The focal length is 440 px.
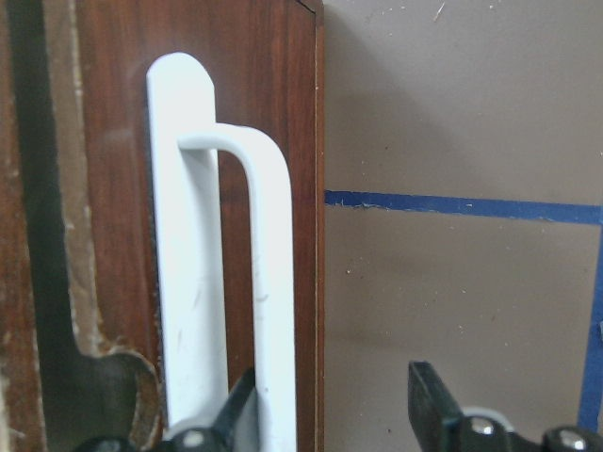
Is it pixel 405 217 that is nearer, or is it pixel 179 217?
pixel 179 217

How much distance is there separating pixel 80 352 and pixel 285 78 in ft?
0.539

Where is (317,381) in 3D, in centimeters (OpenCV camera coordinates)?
(1.1, 10.6, 30.0)

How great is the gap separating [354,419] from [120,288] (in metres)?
0.218

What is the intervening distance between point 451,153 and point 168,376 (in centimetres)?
19.2

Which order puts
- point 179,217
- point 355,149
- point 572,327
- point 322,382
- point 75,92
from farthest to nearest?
point 322,382 → point 355,149 → point 572,327 → point 179,217 → point 75,92

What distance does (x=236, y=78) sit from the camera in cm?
19.2

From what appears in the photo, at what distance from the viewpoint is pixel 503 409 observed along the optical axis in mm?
256

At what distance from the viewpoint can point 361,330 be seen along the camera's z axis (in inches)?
11.47

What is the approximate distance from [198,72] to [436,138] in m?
0.152

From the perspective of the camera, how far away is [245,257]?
0.190 meters

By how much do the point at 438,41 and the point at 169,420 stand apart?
235 millimetres

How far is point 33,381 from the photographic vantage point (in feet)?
0.381

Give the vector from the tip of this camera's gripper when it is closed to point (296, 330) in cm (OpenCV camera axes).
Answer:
(-1.6, 0.5, 10.5)

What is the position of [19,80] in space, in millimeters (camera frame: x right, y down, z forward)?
(-75, -39, 115)

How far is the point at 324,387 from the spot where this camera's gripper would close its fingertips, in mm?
158

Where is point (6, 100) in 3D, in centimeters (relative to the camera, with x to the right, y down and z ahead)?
(-7.6, -3.3, 11.2)

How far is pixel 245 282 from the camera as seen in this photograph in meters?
0.190

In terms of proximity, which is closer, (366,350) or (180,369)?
(180,369)

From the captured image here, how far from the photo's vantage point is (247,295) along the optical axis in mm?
192

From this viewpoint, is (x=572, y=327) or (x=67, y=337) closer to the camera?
(x=67, y=337)

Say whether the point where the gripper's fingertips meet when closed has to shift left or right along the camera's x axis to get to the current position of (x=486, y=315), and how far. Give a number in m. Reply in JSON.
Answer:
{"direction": "right", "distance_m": 0.095}

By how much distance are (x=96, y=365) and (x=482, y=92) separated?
9.00 inches

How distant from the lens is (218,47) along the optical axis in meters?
0.180

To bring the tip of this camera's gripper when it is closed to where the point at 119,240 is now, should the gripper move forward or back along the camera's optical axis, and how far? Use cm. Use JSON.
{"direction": "back", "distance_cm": 2.3}

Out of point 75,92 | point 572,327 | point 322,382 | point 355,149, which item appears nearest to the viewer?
point 75,92

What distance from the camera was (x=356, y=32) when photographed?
0.271 meters
